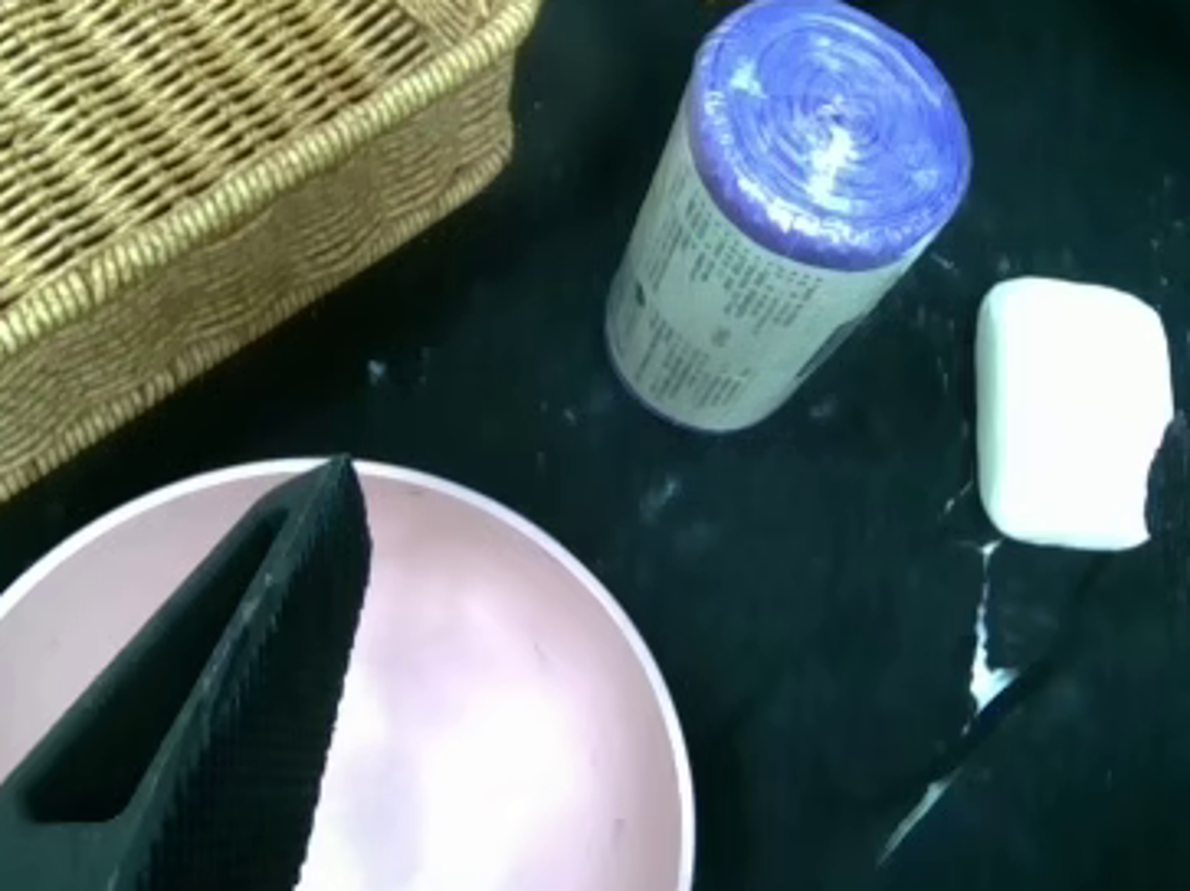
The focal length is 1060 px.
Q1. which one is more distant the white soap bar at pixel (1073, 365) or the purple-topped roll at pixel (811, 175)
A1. the white soap bar

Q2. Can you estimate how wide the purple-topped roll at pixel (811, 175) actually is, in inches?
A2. approx. 2.3 inches

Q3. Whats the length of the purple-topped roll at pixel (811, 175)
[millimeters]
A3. approx. 118 millimeters

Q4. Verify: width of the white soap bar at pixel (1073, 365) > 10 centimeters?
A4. no

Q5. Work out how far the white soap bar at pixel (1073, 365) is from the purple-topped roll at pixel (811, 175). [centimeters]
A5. approx. 15.3 centimeters

